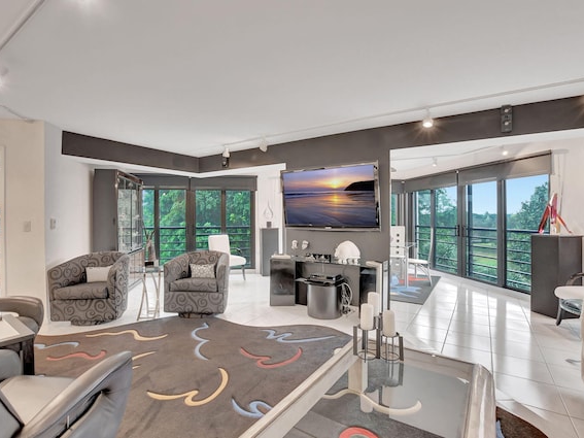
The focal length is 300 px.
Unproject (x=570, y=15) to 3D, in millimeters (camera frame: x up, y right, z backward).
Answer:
(1212, 1661, -1813)

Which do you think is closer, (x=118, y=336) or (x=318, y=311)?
(x=118, y=336)

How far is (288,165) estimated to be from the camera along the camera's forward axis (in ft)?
15.7

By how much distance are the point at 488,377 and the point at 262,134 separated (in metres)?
3.66

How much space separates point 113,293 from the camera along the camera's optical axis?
12.3 ft

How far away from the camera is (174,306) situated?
12.9 ft

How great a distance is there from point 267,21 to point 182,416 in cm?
260

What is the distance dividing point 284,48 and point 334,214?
8.22 ft

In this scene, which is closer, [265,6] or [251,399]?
[265,6]

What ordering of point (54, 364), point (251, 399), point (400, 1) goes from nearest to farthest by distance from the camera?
point (400, 1) < point (251, 399) < point (54, 364)

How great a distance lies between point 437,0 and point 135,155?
4734 millimetres

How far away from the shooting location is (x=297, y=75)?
2584mm

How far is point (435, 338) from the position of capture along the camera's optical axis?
3.38 m

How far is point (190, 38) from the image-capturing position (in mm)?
2024

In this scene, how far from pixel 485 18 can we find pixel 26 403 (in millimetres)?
3260

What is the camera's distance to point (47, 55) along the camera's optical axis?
7.22ft

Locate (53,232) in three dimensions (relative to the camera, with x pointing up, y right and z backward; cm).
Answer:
(-17, -311, -390)

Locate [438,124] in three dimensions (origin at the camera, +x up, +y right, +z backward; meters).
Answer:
(1.14, 1.76, -3.64)

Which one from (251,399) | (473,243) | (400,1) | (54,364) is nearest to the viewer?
(400,1)

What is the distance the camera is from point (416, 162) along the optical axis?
19.3 ft

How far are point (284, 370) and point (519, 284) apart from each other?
15.2 ft

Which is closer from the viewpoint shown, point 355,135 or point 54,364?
point 54,364

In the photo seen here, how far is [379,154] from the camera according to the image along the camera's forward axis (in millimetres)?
4014
